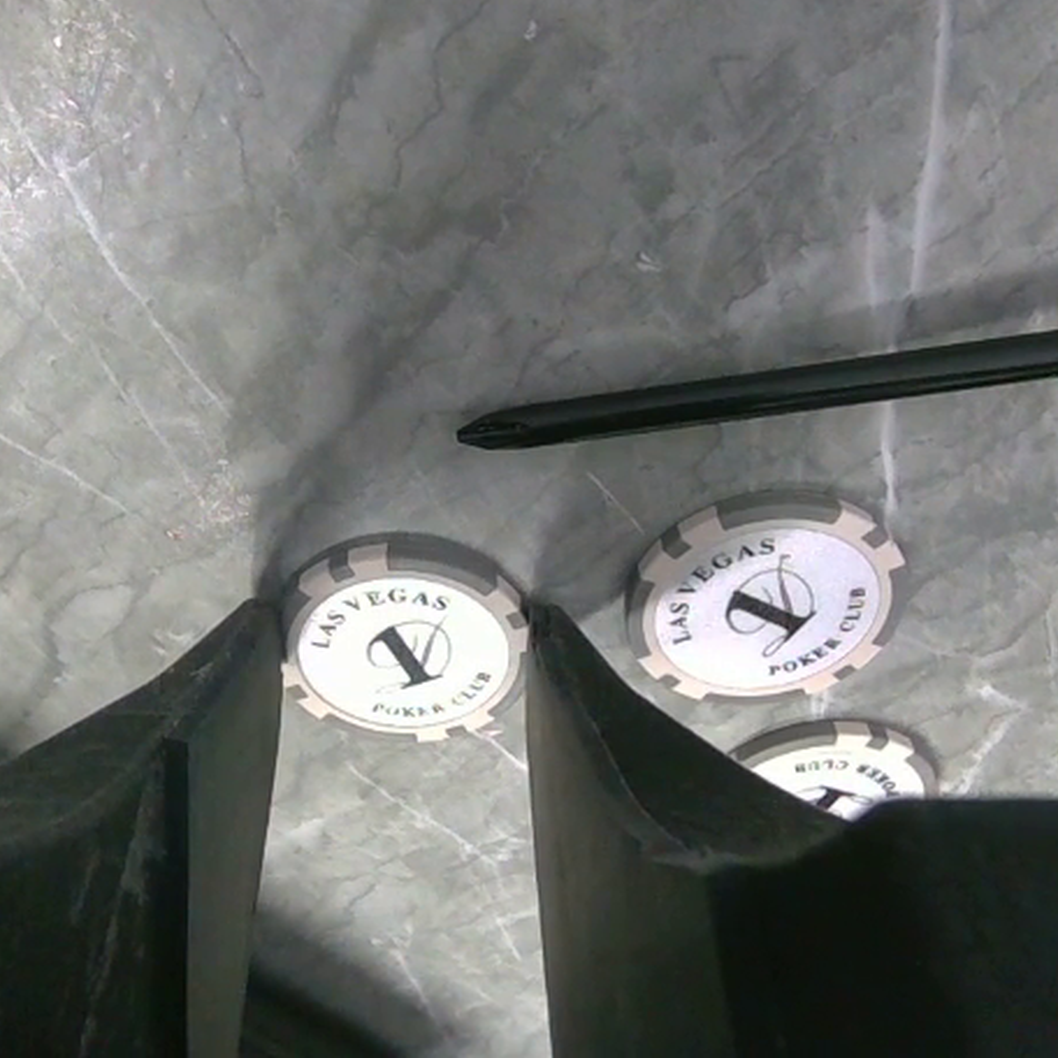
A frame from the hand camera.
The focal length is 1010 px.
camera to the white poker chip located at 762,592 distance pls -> approximately 143 mm
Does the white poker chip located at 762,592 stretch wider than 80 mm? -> no
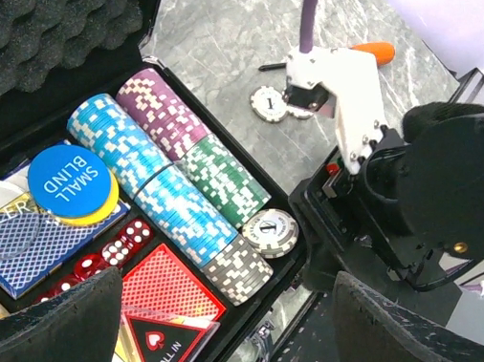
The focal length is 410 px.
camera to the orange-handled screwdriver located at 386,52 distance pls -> approximately 492 mm
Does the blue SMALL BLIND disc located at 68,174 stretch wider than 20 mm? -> yes
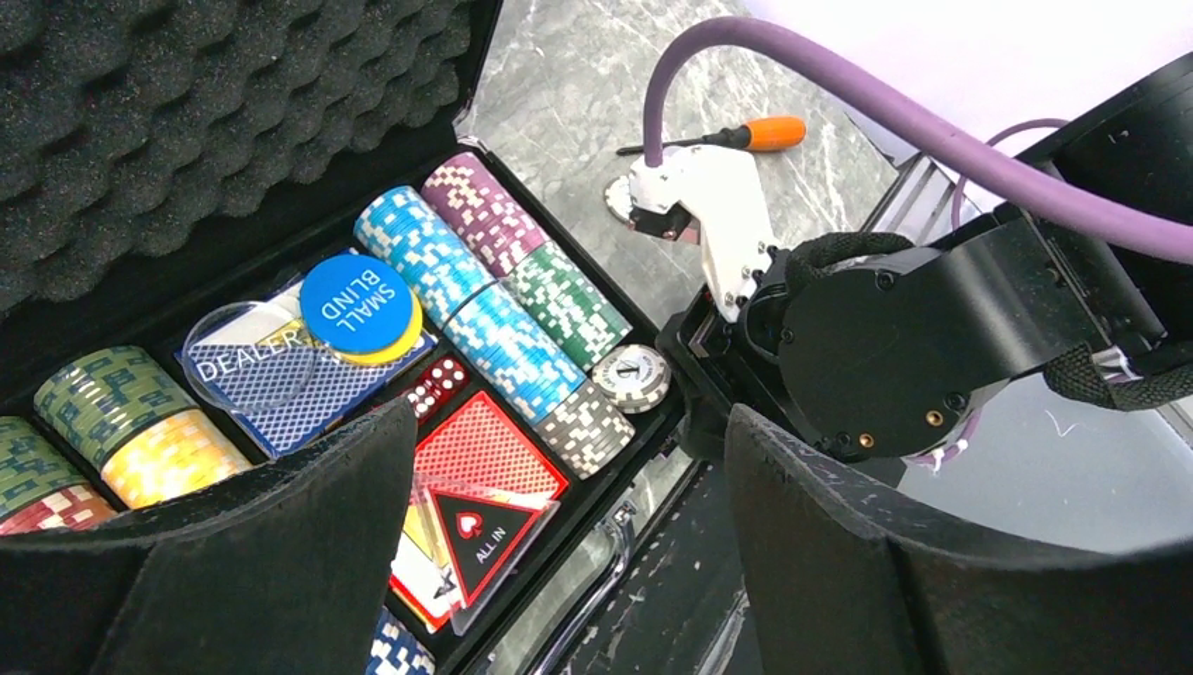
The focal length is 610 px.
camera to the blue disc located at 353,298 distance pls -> approximately 284 mm
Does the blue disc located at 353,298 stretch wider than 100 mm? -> no
